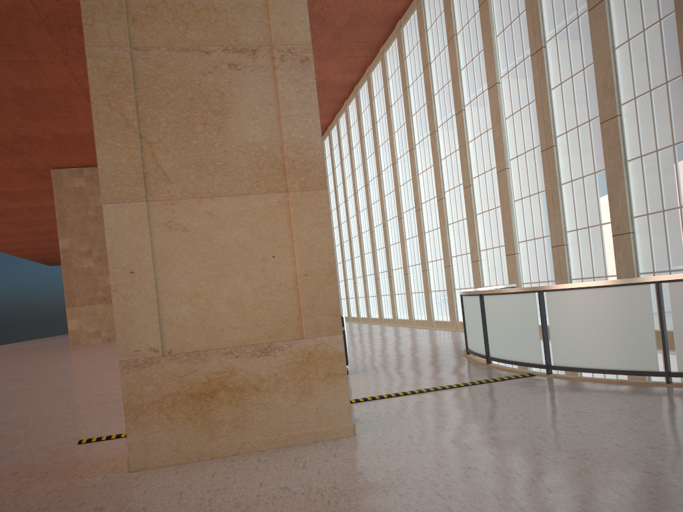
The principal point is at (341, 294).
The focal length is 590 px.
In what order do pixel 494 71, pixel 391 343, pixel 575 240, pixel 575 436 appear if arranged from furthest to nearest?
1. pixel 494 71
2. pixel 391 343
3. pixel 575 240
4. pixel 575 436

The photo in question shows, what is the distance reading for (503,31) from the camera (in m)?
23.3

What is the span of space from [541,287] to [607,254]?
8.74 meters

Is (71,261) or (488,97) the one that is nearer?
(488,97)

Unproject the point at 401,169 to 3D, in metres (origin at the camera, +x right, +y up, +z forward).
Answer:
(3.71, 7.68, 36.26)

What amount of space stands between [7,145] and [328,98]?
26964mm

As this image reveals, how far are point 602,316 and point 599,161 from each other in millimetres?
10218

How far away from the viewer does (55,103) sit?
40.7 metres

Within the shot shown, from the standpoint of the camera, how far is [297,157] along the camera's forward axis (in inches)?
327

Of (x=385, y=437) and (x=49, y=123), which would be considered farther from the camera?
(x=49, y=123)

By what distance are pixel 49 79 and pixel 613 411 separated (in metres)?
39.0

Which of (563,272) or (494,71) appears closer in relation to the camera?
(563,272)

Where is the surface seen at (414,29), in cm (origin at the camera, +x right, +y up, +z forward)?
(398, 1447, 3214)

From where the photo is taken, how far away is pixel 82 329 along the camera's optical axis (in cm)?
5783

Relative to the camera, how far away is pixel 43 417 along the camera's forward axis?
13.3 m

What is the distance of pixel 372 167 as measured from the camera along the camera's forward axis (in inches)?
1656

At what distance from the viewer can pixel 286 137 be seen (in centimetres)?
828

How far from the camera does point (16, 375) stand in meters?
26.5

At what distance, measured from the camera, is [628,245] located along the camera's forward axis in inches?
694

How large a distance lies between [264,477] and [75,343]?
56.8 metres

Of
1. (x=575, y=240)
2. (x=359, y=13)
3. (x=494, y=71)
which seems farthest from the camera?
(x=359, y=13)

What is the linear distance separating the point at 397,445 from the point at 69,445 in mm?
5715

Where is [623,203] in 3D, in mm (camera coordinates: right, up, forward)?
(8444, 2722, 17645)
